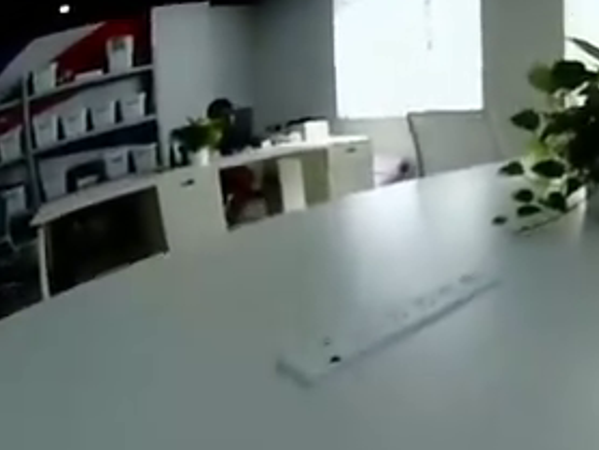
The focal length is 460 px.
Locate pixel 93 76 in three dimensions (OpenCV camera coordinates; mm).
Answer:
(-2281, -1640, 4399)

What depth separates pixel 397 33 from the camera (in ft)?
11.81

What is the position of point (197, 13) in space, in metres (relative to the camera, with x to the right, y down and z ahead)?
(-1.392, -2.571, 5.110)

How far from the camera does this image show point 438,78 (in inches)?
131.20

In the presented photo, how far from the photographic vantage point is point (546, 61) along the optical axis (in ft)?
7.79

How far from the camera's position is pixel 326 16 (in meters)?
4.38

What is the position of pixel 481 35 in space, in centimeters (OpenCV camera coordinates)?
(111.6, -133.8, 275.7)

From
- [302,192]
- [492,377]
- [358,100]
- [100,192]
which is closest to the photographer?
[492,377]

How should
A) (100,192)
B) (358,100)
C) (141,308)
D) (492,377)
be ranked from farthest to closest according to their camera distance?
1. (358,100)
2. (100,192)
3. (141,308)
4. (492,377)

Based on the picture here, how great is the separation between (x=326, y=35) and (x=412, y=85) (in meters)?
1.33

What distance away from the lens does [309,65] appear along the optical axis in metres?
4.76

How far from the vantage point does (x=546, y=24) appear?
2.31 meters

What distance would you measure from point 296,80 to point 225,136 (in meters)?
1.73

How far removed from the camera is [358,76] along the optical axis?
4.13 meters

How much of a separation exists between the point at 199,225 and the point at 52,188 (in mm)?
2616

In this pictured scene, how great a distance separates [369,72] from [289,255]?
361.4 centimetres

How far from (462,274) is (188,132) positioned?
2864mm

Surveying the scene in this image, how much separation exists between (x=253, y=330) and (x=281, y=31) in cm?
521.8

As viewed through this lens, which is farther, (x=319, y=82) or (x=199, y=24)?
(x=199, y=24)

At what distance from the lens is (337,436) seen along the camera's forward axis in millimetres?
304

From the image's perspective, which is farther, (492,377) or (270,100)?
(270,100)

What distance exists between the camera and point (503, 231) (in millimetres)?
702

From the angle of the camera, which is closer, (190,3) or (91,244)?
(91,244)
